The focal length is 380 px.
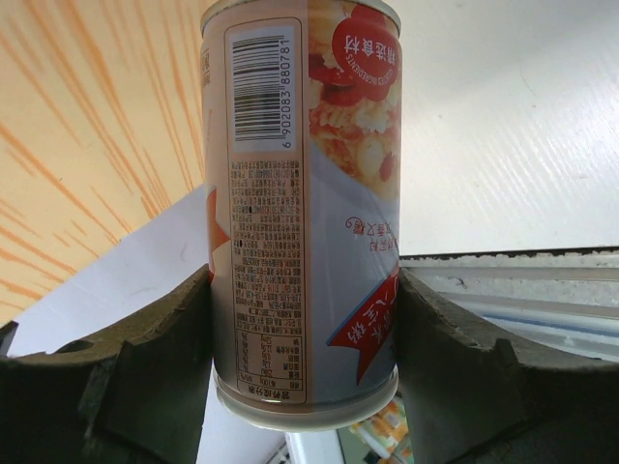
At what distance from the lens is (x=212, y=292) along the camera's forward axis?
0.12 metres

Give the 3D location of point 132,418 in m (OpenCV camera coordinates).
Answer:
(-0.032, 0.033, 0.067)

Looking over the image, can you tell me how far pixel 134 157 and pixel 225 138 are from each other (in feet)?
0.50

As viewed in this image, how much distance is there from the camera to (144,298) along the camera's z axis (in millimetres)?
658

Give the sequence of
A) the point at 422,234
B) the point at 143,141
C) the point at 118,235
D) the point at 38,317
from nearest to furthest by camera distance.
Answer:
the point at 143,141 → the point at 118,235 → the point at 422,234 → the point at 38,317

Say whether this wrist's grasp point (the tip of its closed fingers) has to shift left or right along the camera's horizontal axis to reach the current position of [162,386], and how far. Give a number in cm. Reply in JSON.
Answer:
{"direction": "left", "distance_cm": 3.0}

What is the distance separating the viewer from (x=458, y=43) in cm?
18.2

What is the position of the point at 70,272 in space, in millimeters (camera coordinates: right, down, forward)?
(-171, 28, 265)

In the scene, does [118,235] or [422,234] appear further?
[422,234]

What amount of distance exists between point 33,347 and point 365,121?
2.304ft

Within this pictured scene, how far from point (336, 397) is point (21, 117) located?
6.46 inches

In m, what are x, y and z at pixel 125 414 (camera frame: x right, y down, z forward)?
(-0.032, 0.031, 0.064)

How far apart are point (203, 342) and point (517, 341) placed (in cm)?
8.1

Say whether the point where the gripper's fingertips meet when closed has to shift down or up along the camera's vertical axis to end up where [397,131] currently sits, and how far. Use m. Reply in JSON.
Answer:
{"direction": "up", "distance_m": 0.045}

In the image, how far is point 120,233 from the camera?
27.6 centimetres

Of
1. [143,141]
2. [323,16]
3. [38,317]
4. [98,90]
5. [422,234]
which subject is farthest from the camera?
[38,317]

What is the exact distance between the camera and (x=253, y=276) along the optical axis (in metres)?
0.10

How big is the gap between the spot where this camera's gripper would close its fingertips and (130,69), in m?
0.13

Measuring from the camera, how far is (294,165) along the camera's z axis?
93 millimetres

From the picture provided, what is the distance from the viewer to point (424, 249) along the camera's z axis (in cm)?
31.9

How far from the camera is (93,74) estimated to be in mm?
162

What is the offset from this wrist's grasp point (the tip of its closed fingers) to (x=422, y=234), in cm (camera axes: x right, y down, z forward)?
(9.1, -1.5, 15.7)

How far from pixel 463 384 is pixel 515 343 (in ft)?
0.04

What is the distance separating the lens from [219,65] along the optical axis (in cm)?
9.7

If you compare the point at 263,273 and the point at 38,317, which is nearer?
the point at 263,273

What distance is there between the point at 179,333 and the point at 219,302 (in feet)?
0.07

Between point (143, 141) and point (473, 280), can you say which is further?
point (473, 280)
